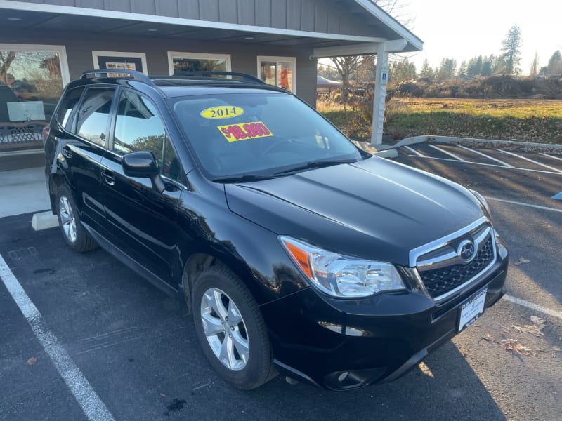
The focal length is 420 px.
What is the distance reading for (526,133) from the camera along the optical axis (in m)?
14.4

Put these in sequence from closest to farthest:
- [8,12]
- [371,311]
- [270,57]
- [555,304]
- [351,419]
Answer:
[371,311], [351,419], [555,304], [8,12], [270,57]

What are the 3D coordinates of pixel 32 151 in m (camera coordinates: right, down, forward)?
(-5.51, -1.32, 9.37)

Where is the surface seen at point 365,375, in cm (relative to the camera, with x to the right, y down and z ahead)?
(44, 85, 219)

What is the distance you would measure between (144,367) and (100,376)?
0.29 m

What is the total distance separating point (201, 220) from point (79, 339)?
154 cm

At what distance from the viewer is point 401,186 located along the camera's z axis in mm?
2977

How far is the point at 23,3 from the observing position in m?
6.05

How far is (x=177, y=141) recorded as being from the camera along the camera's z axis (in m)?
2.95

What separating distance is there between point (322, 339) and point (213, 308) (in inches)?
34.8

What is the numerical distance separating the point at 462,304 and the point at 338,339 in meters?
0.80

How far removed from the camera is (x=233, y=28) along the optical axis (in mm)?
8383

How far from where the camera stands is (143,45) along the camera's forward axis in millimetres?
10258

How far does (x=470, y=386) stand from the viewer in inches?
108

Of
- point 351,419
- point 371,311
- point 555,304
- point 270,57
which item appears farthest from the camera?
point 270,57

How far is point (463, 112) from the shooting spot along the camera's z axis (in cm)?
1827

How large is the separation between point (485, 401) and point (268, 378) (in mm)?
1362

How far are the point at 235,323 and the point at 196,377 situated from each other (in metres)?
0.61

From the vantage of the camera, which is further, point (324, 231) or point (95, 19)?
point (95, 19)

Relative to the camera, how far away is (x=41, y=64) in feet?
29.9

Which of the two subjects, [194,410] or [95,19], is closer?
[194,410]

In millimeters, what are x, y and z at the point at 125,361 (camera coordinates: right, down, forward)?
(-1115, 1079, 3021)
